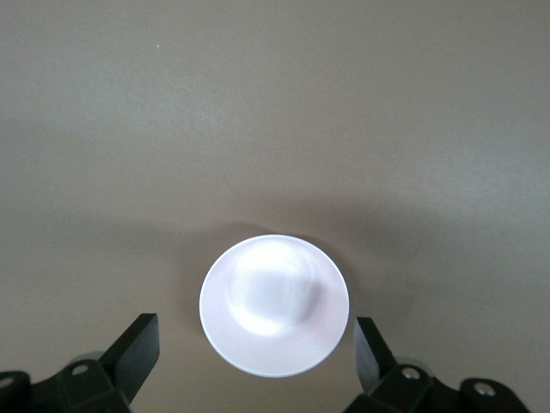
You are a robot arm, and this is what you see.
### Set the gripper width for the white bowl: how wide is it? Use inches.
5 inches.

### What's the depth of the white bowl in this frame? Use inches.
12 inches.

